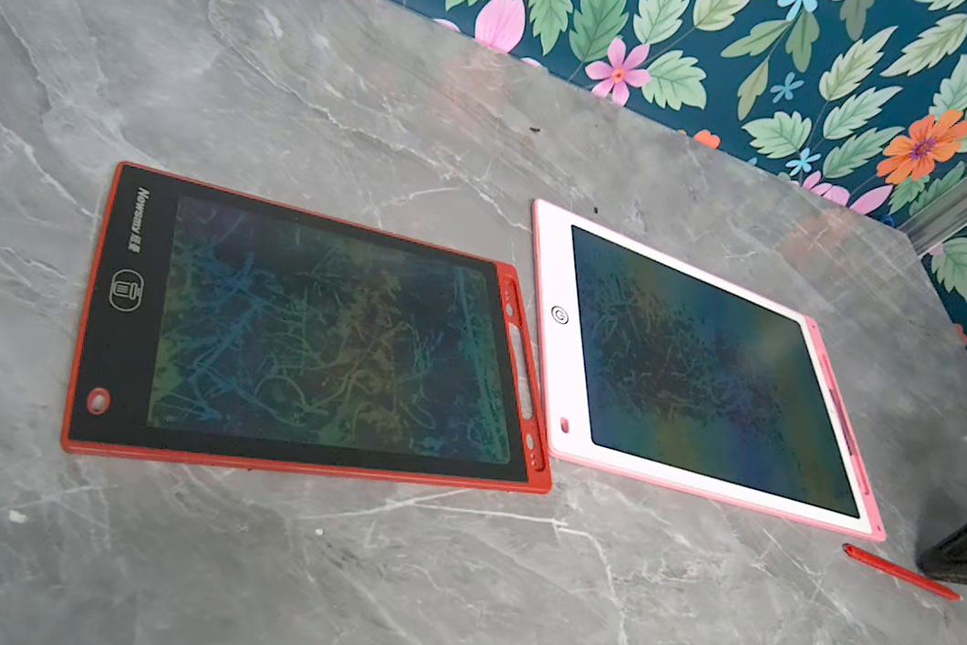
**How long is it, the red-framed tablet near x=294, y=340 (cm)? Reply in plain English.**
Around 22 cm, longest side.

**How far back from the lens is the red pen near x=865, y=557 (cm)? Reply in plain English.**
Roughly 42 cm from the viewpoint.

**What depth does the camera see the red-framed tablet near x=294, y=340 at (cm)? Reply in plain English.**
The red-framed tablet near x=294, y=340 sits about 29 cm away.

